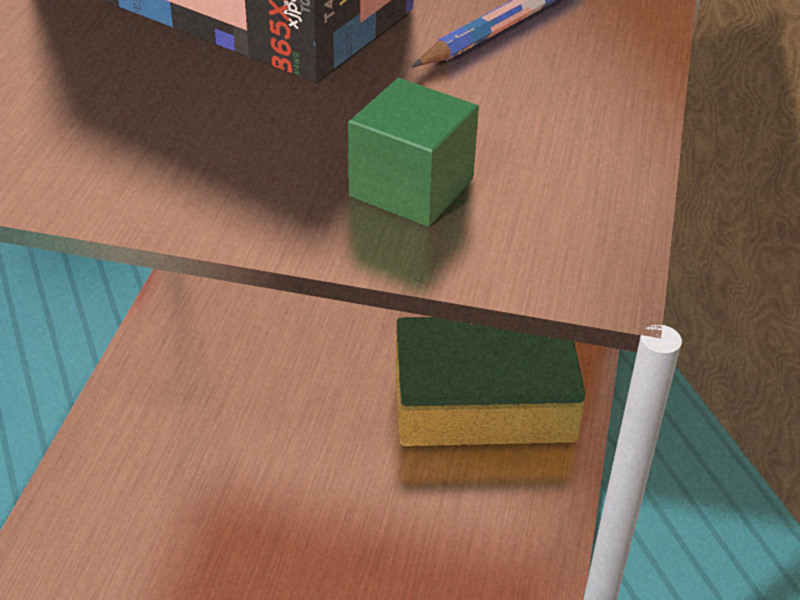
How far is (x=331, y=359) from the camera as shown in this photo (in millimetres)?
644

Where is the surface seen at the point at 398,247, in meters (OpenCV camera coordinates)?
(0.000, -0.015, 0.348)

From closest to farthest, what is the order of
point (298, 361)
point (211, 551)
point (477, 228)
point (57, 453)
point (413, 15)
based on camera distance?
point (477, 228) → point (413, 15) → point (211, 551) → point (57, 453) → point (298, 361)

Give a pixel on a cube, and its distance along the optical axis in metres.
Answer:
(412,150), 0.340 metres

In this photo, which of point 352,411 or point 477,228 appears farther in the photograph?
point 352,411

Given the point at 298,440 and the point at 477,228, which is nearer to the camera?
the point at 477,228

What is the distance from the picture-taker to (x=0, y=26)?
43.4 cm

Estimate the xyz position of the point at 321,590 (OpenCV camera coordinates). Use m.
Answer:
(-0.035, 0.130, 0.538)

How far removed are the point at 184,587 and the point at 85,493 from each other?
2.94 inches

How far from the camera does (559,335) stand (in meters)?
0.330

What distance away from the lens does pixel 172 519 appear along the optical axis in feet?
1.853

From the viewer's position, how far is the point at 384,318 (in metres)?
0.668

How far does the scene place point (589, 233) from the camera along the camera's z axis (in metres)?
0.354

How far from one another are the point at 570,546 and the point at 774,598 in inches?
3.71

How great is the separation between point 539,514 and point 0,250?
35.9cm

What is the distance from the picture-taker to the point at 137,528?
1.840 feet

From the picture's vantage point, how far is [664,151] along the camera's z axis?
0.386 metres

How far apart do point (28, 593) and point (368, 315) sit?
0.234 m
